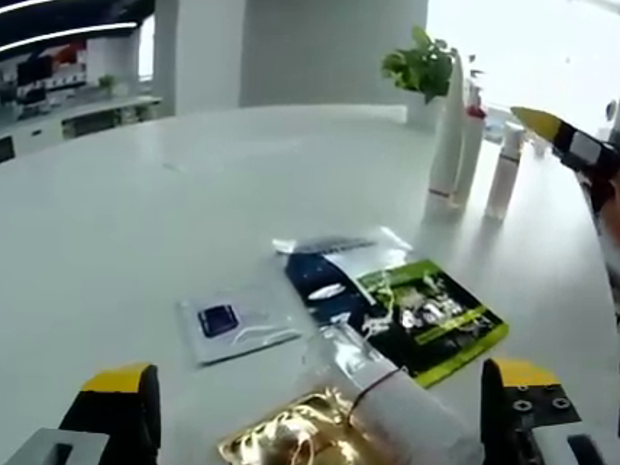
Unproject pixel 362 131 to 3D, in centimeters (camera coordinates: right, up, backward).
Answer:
(13.9, 26.7, -77.4)

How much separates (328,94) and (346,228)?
282.6cm

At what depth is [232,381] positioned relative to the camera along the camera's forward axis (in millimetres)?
144

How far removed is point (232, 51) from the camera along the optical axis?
8.434 ft

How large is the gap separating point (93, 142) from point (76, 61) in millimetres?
4298

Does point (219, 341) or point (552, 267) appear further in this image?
point (552, 267)

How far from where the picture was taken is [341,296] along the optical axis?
0.205m

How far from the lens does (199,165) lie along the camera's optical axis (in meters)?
0.444

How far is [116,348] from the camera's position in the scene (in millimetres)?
148

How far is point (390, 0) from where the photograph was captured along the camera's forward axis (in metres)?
2.060

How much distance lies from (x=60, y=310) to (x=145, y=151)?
43.5 centimetres

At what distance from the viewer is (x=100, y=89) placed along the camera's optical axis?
2.590 metres

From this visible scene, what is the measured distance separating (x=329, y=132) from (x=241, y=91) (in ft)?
8.707

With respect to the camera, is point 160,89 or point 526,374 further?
point 160,89

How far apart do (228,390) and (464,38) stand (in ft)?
8.671

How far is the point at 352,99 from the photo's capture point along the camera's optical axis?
2.651 metres

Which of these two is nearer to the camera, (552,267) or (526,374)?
(526,374)

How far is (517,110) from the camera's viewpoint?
0.217 metres

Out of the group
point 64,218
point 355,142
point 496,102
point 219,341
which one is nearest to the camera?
point 219,341

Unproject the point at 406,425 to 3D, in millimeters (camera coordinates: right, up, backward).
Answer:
(38, -77, -100)

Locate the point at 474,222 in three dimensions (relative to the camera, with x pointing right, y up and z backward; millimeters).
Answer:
(197, 11, -331)

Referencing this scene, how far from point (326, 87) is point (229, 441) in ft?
10.009

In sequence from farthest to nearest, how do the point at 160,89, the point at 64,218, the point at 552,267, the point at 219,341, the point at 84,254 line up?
the point at 160,89
the point at 64,218
the point at 552,267
the point at 84,254
the point at 219,341
